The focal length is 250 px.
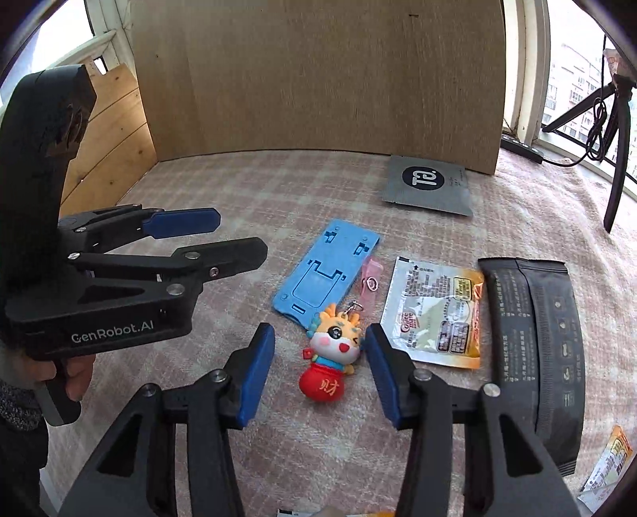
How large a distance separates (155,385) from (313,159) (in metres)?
0.245

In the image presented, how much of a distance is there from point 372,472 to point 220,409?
0.267ft

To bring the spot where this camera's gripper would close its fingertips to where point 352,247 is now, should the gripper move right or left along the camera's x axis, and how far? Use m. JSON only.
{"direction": "right", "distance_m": 0.020}

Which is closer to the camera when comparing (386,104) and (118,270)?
(118,270)

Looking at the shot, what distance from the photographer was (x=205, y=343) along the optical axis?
14.2cm

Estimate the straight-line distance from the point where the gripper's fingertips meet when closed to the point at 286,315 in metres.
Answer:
0.025

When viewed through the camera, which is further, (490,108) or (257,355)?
(490,108)

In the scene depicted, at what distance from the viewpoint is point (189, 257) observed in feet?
0.318

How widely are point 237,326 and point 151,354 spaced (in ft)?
0.257

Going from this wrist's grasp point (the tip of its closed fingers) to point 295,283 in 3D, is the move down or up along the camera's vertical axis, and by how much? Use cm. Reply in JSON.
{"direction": "up", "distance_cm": 2.5}

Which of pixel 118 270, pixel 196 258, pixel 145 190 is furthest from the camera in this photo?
pixel 145 190

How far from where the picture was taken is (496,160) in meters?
0.173

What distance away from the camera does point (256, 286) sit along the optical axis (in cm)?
16.1

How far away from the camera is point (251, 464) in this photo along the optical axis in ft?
0.306

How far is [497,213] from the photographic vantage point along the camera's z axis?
159 millimetres

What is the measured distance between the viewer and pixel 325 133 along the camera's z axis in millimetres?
237

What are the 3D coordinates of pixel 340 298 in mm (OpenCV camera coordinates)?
(12, 19, 139)

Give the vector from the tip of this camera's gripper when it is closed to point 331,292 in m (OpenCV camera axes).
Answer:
(0.006, -0.021, 0.013)

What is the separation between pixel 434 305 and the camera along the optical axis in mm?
126

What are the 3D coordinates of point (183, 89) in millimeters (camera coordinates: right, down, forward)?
(-203, -263, 253)

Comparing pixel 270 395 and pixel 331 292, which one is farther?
pixel 331 292

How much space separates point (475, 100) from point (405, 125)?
0.249ft

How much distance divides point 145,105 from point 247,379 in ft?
1.660

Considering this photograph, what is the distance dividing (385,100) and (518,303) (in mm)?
201

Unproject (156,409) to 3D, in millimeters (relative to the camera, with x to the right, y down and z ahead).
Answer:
(-50, 44, 53)

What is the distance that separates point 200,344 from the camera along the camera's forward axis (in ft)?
0.465

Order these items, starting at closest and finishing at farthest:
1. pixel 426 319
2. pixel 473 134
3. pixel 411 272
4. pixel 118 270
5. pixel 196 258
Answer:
pixel 118 270, pixel 196 258, pixel 426 319, pixel 411 272, pixel 473 134
